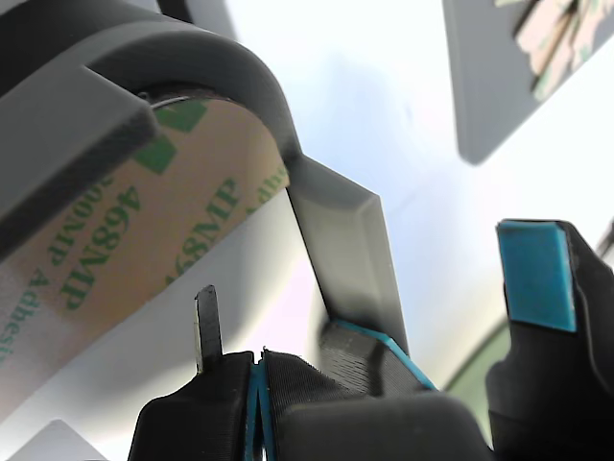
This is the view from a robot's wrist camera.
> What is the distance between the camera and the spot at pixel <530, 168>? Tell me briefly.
From the viewpoint of this photo, the spot at pixel <530, 168> is 43.2 centimetres away.
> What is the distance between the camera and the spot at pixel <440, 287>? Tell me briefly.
From the viewpoint of this photo, the spot at pixel <440, 287> is 42.0 centimetres away.
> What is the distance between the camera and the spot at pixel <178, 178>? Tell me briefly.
From the viewpoint of this photo, the spot at pixel <178, 178> is 10.8 centimetres away.
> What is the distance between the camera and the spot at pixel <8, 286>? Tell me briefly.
From the viewpoint of this photo, the spot at pixel <8, 286> is 9.3 centimetres away.
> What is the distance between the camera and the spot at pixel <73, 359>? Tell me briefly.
From the viewpoint of this photo, the spot at pixel <73, 359> is 11.0 centimetres away.
